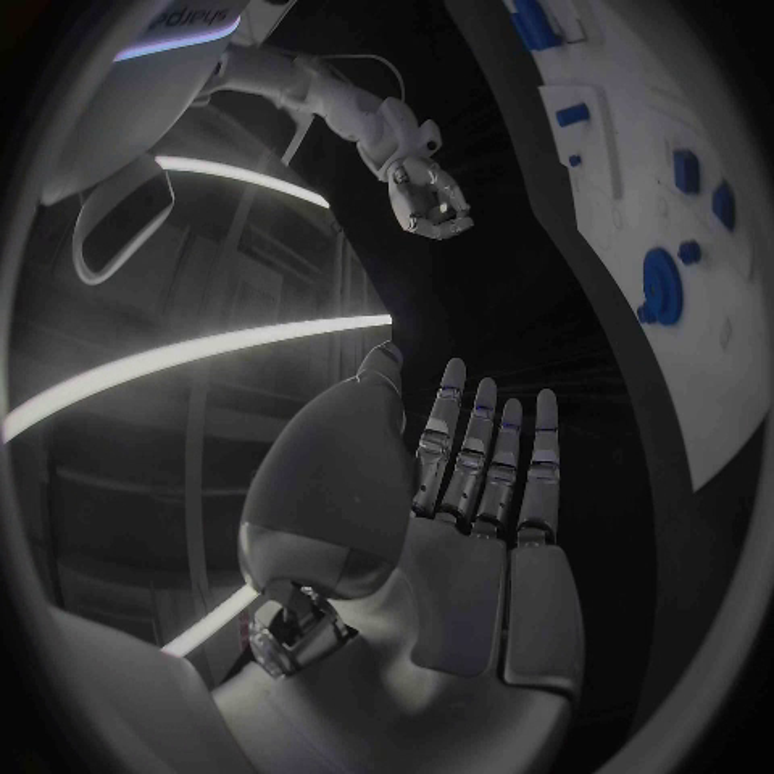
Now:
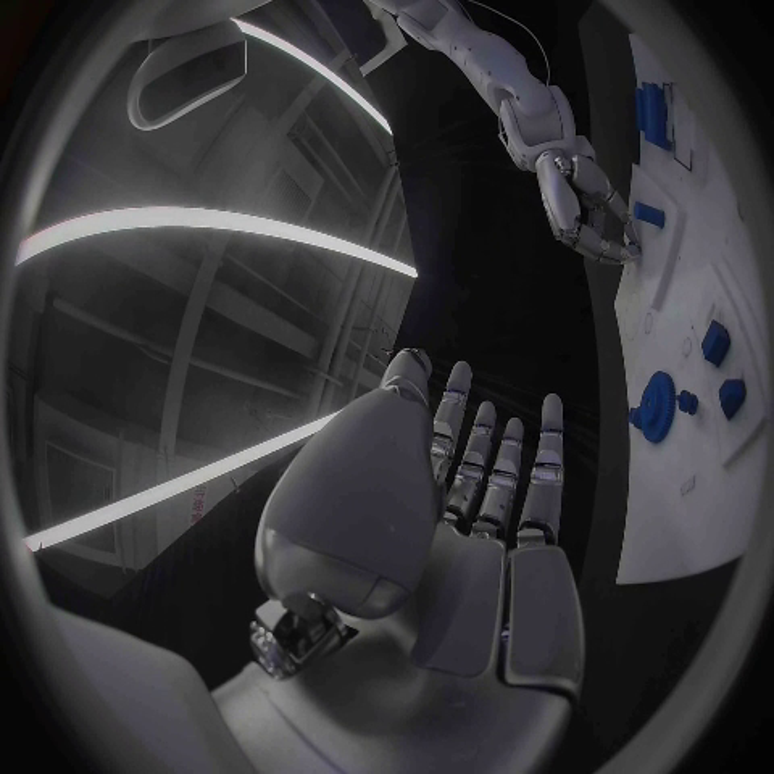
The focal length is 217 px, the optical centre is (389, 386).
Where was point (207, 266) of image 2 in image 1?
[196, 397]
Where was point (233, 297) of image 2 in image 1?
[228, 418]
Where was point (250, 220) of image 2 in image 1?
[224, 338]
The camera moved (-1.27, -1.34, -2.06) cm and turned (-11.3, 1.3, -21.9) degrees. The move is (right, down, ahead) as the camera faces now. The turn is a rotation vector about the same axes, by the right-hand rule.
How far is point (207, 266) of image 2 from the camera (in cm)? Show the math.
In image 1: (196, 397)
Lens distortion: too large to triangulate
Estimated depth ≈ 142.3 cm
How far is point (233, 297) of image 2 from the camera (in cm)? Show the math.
In image 1: (228, 418)
Lens distortion: too large to triangulate
Estimated depth ≈ 172.4 cm
